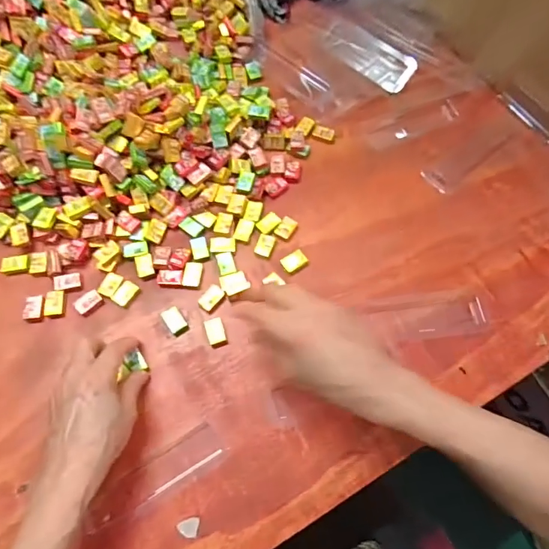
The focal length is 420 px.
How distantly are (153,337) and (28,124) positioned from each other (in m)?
0.304

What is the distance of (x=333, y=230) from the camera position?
1.538 feet

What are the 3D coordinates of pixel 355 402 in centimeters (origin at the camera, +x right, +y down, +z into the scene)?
(5.7, 9.0, 29.7)

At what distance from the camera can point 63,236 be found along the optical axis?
46.6 cm

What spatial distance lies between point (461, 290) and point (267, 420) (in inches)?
9.47

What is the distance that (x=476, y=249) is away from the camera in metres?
0.464

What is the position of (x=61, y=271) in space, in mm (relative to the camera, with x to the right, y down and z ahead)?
(-224, -3, 447)

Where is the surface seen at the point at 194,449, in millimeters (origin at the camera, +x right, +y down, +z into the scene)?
(-72, 157, 381)

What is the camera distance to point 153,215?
1.585ft

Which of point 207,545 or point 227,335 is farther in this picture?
point 227,335

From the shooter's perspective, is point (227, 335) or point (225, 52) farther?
point (225, 52)

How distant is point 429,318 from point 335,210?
0.514 feet

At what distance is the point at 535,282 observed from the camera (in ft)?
1.470

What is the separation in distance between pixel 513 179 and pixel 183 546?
0.514 metres

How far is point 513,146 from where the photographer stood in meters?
0.519

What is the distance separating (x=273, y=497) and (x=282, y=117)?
418 mm

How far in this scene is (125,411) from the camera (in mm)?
351

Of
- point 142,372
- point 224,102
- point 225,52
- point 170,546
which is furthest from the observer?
point 225,52

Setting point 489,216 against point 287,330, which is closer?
point 287,330

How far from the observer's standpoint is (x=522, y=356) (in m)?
0.414

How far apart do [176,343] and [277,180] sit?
0.217 meters

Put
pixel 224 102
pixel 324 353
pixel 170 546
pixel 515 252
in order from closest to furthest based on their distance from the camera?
pixel 324 353 → pixel 170 546 → pixel 515 252 → pixel 224 102

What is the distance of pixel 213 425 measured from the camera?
0.388 meters
